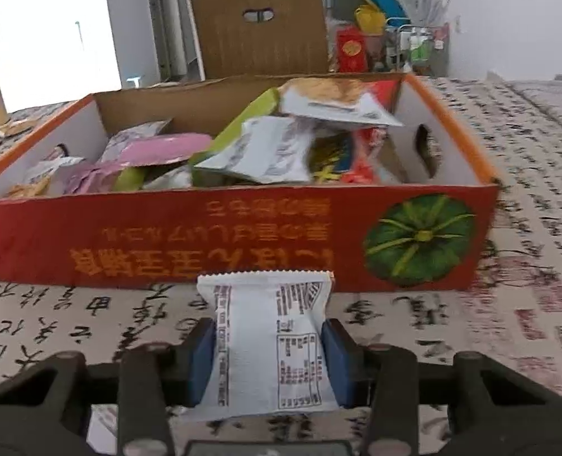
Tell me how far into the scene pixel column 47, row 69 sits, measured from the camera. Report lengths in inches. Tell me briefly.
Looking through the camera, pixel column 47, row 69 is about 98.4 inches away.
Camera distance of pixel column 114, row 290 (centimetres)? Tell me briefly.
Pixel column 114, row 290 is at a depth of 24.1 centimetres.
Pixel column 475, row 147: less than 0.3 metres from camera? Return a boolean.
true
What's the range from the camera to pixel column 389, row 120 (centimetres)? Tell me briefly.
The z-distance from the camera to pixel column 389, row 120 is 21.6 centimetres.
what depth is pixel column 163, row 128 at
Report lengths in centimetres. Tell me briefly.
Looking through the camera, pixel column 163, row 128 is about 41.0 centimetres away.
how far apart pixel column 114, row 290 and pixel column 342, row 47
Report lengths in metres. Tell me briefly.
Measured in 3D, the distance from pixel column 114, row 290 to pixel column 342, row 47 is 1.784 metres.
